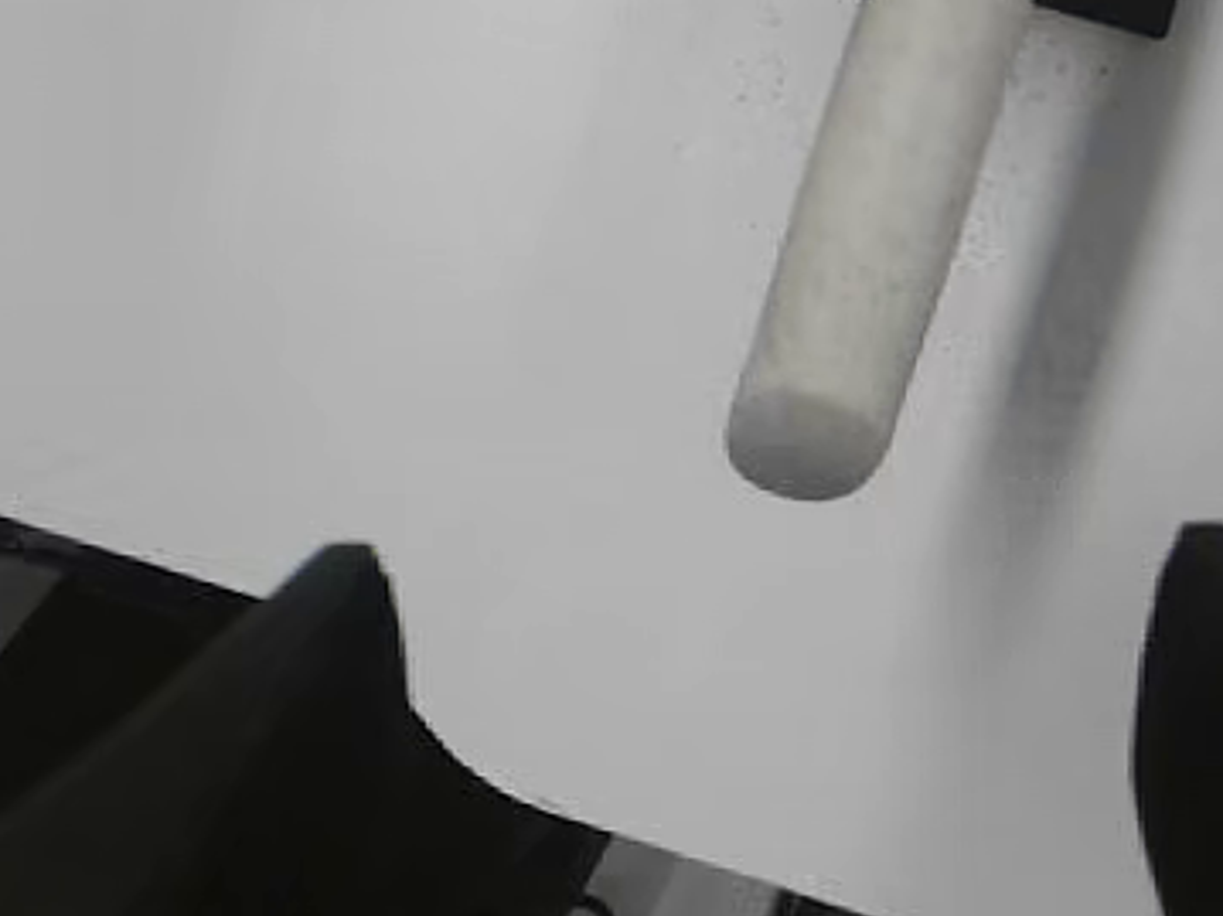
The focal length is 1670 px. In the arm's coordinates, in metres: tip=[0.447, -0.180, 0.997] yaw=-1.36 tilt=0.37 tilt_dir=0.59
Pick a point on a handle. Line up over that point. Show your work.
Handle: pixel (873, 233)
Where the gripper would land: (853, 492)
Error right in the image ≈ 0.003 m
Error up in the image ≈ 0.030 m
Image right, in the arm's axes = (cos(yaw), sin(yaw)) = (cos(-1.36), sin(-1.36)) = (0.209, -0.978)
Image up, in the arm's axes = (-sin(yaw), cos(yaw)) = (0.978, 0.209)
Move = error right * image right + error up * image up = 0.003 * (0.209, -0.978) + 0.030 * (0.978, 0.209) = (0.030, 0.003) m
Goal = tip + move = (0.447, -0.180) + (0.030, 0.003) = (0.477, -0.177) m
Distance to move = sqrt(0.030^2 + 0.003^2) = 0.030 m
Already lined up (within 0.02 m)? 0.030 >= 0.02, so no
